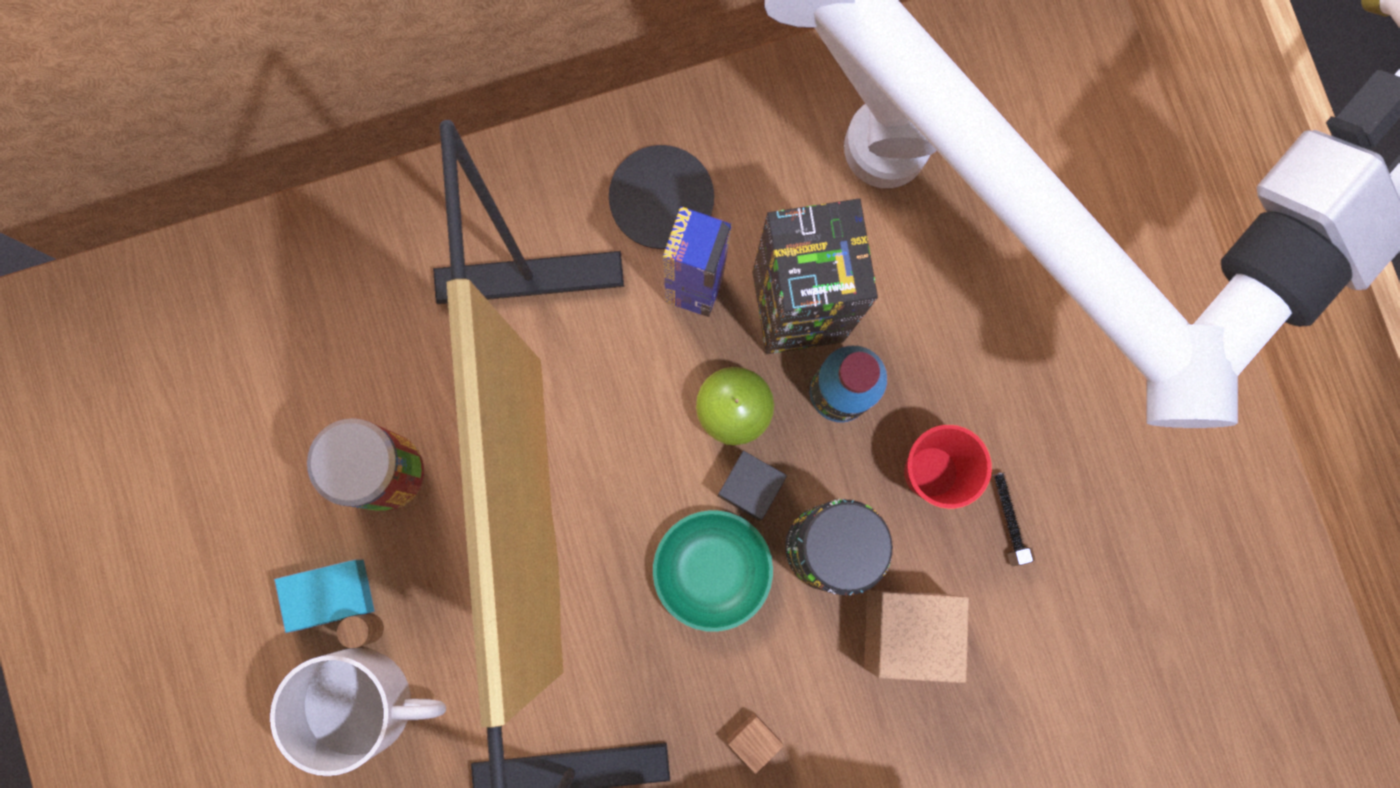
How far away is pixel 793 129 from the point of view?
1153 millimetres

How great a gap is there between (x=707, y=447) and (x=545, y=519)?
0.682ft

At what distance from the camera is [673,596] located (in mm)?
1092

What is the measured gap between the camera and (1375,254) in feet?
2.781

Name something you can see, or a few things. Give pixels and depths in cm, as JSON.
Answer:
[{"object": "jar", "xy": [839, 547], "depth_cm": 96.8}, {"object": "coaster", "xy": [658, 193], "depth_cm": 114.0}]

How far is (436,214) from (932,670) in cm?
56.0

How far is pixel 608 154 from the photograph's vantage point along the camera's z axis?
1.148 metres

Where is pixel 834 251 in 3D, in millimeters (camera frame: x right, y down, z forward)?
(95, -101, 935)

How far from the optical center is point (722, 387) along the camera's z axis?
106.8 cm

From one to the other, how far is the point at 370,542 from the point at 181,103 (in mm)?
453

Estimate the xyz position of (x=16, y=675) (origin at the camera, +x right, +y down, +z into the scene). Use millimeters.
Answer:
(-562, 231, 1087)

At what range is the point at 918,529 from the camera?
1113 millimetres

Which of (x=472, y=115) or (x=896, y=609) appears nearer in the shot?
(x=896, y=609)

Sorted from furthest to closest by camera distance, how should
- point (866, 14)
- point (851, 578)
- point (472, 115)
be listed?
point (472, 115)
point (851, 578)
point (866, 14)

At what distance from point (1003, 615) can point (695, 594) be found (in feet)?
0.846

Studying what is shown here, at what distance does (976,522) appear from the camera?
1114 mm

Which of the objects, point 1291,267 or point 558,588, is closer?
point 1291,267

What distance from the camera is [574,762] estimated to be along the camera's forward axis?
1074mm
